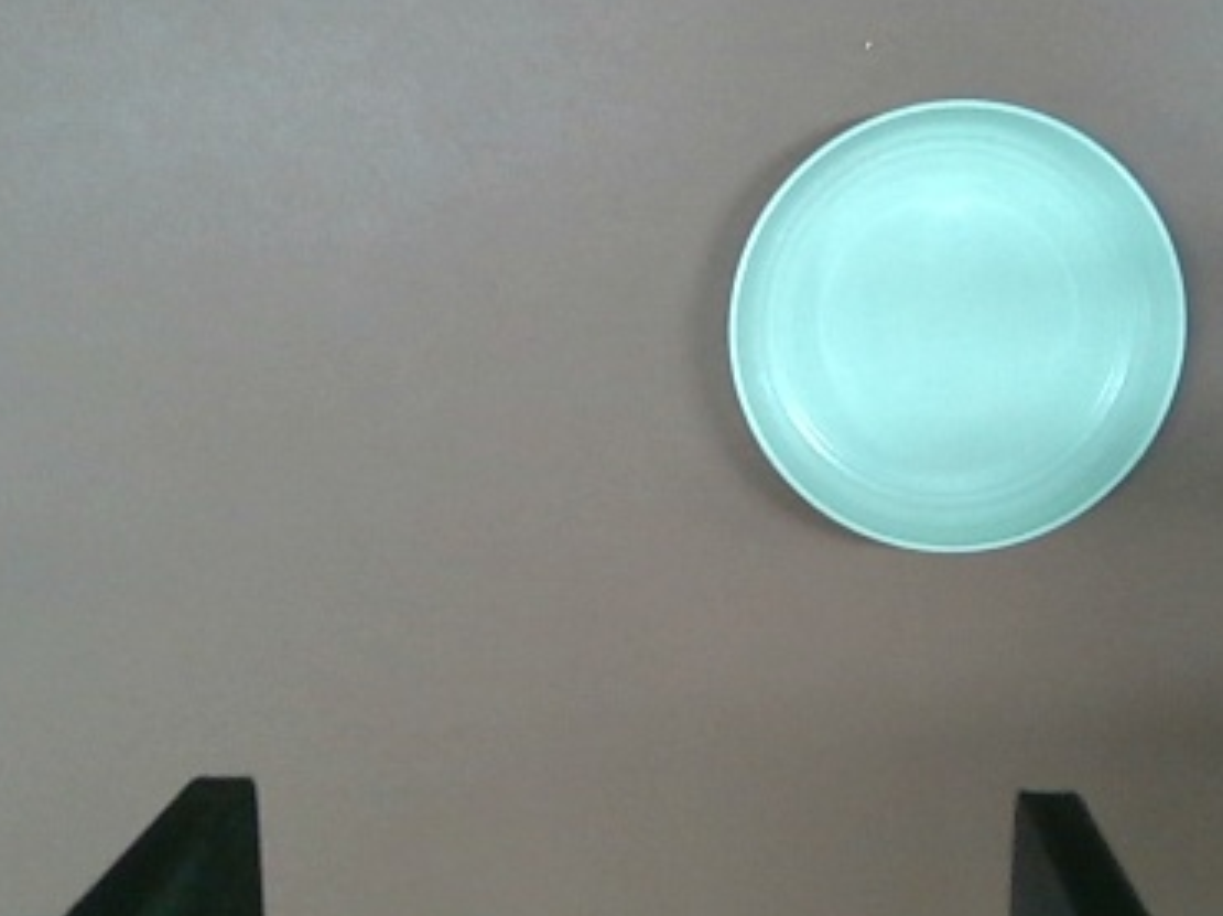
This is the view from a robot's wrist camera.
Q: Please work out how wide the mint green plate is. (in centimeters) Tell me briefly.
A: To fit around the mint green plate, the fingers should spread 18.4 centimeters.
